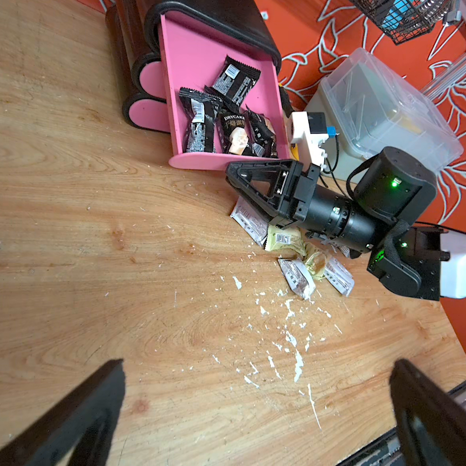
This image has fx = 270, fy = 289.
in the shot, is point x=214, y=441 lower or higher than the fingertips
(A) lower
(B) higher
A
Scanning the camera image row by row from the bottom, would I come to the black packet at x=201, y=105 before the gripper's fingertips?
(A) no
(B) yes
A
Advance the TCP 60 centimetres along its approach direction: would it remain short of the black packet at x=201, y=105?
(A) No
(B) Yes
A
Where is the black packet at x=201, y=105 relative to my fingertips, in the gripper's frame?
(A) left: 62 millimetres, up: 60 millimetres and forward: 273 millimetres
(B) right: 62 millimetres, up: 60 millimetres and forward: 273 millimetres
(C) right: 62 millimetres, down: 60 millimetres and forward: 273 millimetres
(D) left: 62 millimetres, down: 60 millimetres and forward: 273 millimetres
A
